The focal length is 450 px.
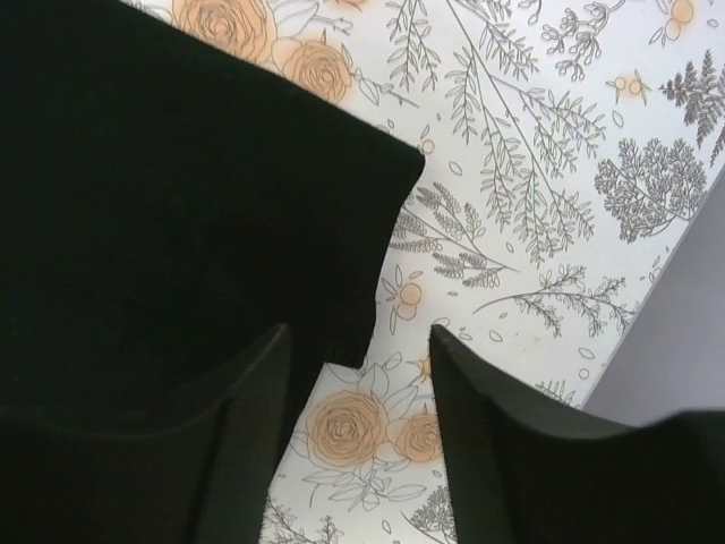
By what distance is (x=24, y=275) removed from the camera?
0.172 m

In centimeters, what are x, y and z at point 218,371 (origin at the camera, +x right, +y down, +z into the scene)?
(-3.3, 2.2, 10.2)

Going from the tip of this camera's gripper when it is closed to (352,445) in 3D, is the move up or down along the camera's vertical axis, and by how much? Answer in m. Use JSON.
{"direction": "down", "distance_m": 0.062}

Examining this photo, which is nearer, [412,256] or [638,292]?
[412,256]

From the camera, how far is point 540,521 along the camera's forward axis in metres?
0.063

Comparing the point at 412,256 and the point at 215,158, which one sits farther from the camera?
the point at 412,256

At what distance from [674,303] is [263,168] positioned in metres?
0.228

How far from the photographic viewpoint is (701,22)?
0.722 feet

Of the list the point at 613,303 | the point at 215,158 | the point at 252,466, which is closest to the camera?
the point at 252,466

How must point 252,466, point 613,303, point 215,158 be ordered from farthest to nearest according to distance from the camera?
point 613,303
point 215,158
point 252,466

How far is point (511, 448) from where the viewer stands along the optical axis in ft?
0.226

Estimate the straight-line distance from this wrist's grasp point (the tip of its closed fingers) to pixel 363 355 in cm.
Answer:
6.2

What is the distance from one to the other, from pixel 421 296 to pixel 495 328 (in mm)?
43

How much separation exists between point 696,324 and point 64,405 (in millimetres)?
312

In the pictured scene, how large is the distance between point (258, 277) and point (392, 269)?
60 millimetres

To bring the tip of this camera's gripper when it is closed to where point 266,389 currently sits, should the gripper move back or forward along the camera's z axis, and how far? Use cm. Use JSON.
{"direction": "back", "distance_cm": 3.4}

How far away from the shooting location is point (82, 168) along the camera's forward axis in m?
0.170

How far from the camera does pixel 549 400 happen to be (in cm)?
8.6

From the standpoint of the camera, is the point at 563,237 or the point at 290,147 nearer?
the point at 290,147

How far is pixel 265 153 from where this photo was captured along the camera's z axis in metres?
0.184

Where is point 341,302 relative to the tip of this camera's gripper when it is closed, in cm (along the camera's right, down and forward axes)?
(-0.8, -0.8, 5.3)

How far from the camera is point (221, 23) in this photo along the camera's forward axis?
174 millimetres

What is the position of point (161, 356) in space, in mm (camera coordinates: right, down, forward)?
(-86, 34, 188)

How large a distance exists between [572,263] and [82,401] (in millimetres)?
235

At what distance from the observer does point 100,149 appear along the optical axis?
0.170 m

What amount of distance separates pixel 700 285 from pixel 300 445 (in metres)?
0.230

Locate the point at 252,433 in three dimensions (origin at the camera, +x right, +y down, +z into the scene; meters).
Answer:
(-0.025, 0.036, 0.102)
